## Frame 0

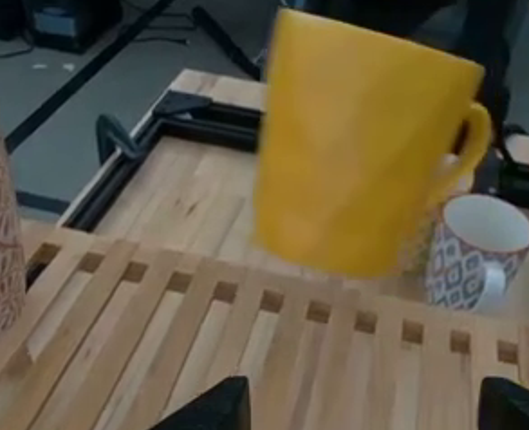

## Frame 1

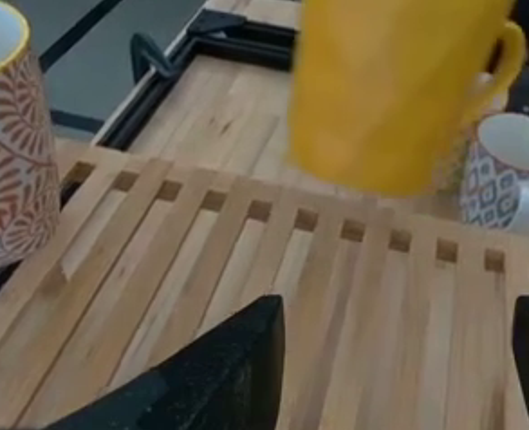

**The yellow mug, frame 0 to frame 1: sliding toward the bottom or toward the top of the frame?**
toward the top

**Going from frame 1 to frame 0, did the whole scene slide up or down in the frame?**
down

